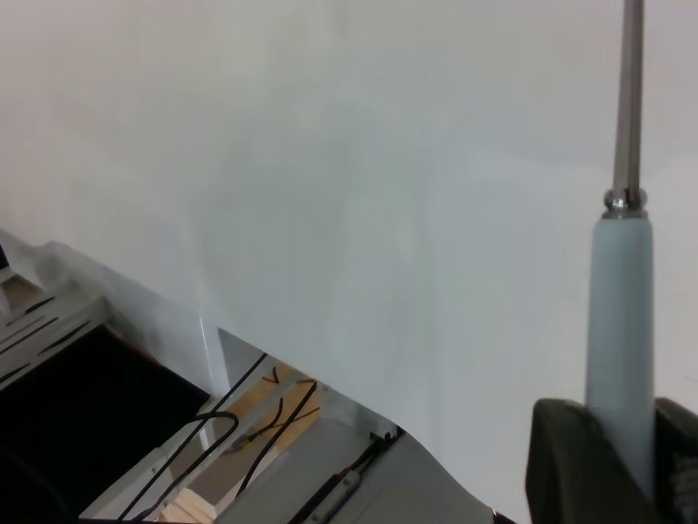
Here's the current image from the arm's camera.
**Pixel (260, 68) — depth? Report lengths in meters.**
0.28 m

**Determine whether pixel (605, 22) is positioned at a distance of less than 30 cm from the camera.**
Yes

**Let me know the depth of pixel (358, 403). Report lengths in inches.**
14 in

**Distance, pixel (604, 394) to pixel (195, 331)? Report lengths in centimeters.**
105 cm

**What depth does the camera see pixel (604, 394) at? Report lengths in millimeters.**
112 mm

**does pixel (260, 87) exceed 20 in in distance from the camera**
No

